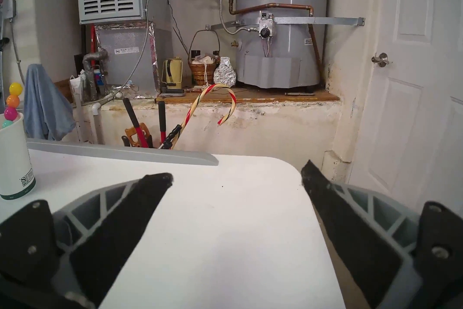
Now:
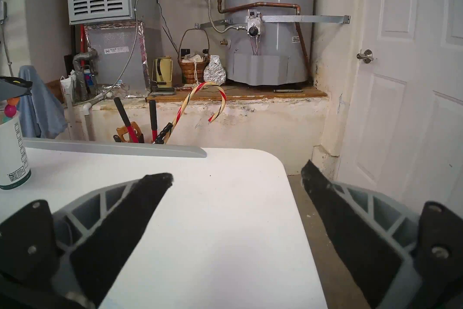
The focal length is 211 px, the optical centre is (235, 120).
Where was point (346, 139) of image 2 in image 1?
[359, 145]
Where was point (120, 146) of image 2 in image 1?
[126, 151]
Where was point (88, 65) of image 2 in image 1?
[98, 65]
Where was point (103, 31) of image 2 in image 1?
[114, 31]
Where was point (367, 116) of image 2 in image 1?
[381, 121]
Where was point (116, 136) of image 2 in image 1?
[124, 137]
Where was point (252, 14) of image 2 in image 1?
[264, 15]
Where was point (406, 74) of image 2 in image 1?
[423, 78]
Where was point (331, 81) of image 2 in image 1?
[344, 84]
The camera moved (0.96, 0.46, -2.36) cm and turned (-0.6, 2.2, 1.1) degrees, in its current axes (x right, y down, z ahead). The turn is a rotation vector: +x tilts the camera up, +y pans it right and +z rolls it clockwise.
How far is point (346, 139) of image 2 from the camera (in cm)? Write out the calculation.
Match in image 1: (359, 145)
Lens distortion: too large to triangulate
Estimated depth: about 122.8 cm
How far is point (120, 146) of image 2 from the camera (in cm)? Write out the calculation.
Match in image 1: (126, 151)
Lens distortion: small
Corrected for the turn = (126, 151) rotated by (0.6, -2.2, -1.1) degrees = (116, 152)
Shift in y = 152 - 146 = 6 px, too small to triangulate
Estimated depth: about 32.5 cm
